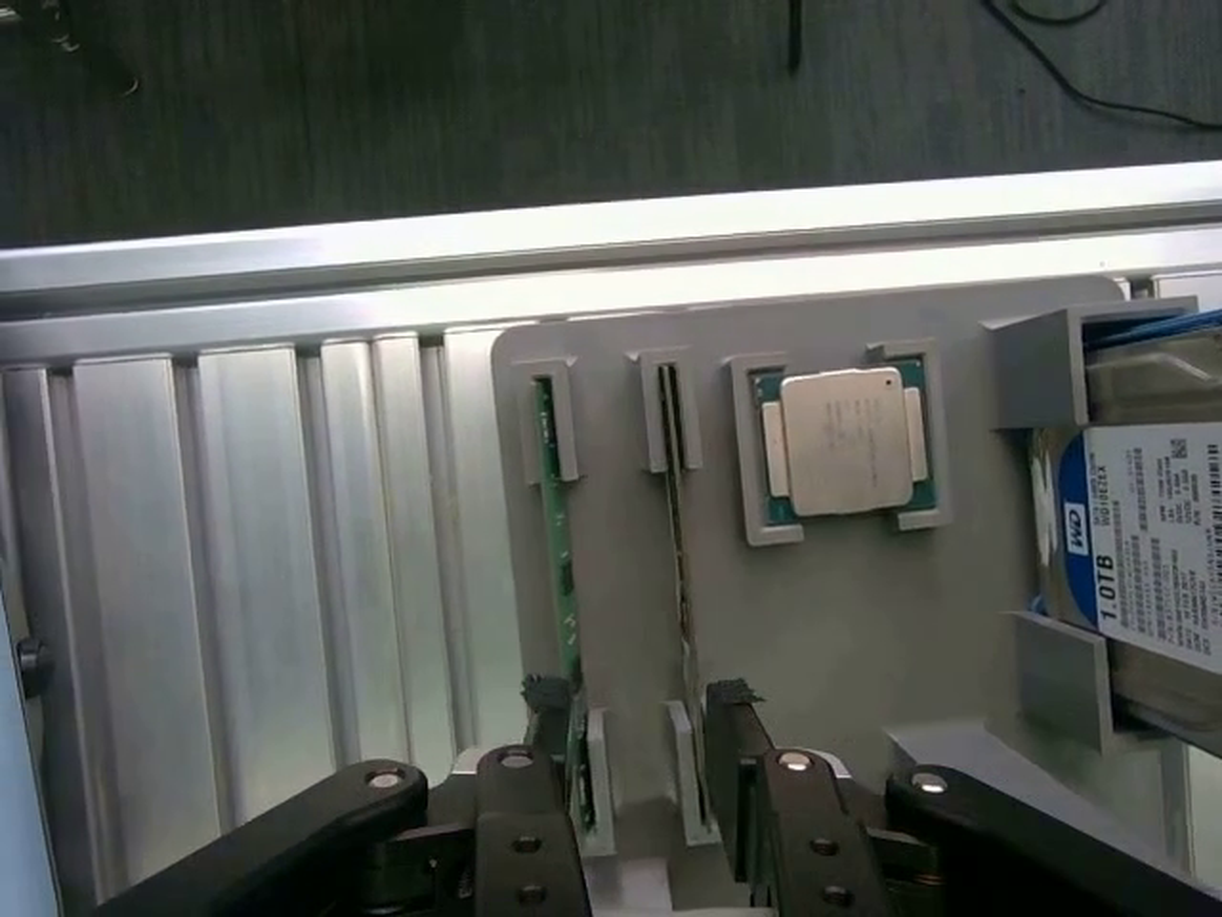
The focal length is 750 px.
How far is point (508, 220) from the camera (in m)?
0.244
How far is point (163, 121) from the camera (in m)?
1.063
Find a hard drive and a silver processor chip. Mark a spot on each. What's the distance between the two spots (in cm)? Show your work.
Hard drive: pixel (1127, 486), depth ≈ 19.7 cm
Silver processor chip: pixel (846, 419), depth ≈ 22.7 cm
Offset in the image plane ≈ 6.8 cm
Depth offset = 22.7 - 19.7 = 3.0 cm
Distance = √(offset in the image plane² + depth offset²) = √(6.8² + 3.0²) = 7.4 cm
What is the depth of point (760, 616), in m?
0.241
